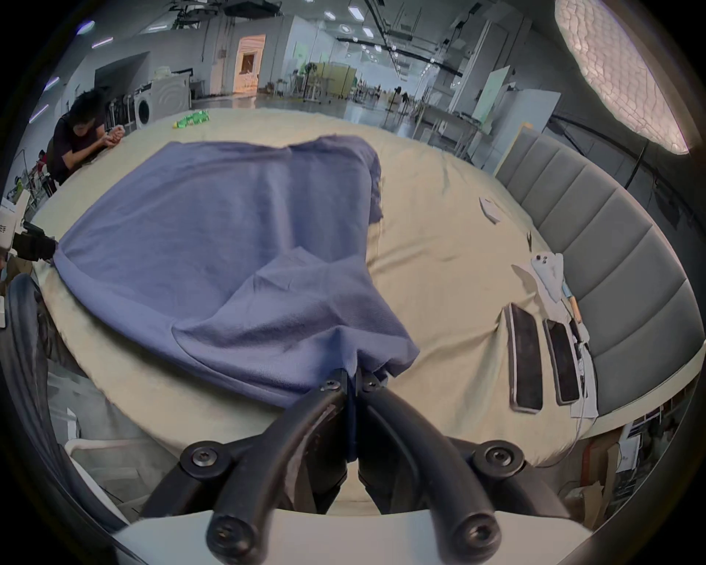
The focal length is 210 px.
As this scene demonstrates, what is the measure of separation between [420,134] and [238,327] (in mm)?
3765

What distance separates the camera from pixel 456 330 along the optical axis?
0.731 ft

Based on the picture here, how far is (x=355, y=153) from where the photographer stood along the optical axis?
0.344 m

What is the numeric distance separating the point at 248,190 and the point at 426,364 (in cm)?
33.8

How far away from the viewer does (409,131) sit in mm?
3535

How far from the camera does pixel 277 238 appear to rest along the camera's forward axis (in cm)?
23.1

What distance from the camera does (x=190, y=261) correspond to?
0.185 m

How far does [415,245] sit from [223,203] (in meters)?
0.287

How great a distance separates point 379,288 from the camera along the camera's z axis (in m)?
0.231

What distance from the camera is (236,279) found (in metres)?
0.188

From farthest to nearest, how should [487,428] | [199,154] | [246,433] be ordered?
[199,154] → [487,428] → [246,433]

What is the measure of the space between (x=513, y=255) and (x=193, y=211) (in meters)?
0.600

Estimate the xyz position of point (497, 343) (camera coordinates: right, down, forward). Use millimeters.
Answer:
(189, 79, 224)

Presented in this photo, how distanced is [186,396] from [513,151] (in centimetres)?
129.4

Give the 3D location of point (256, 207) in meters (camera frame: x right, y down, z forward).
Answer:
(-0.134, -0.105, 0.258)

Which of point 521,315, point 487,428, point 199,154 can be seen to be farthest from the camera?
point 199,154

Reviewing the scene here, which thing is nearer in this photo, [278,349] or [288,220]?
[278,349]

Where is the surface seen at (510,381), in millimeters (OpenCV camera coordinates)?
(196, 123, 193)

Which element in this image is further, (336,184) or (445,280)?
(336,184)

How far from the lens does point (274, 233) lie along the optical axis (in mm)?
234

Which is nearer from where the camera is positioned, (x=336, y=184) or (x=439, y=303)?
(x=439, y=303)

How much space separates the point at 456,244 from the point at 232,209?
356 mm

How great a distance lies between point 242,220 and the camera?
24.0cm
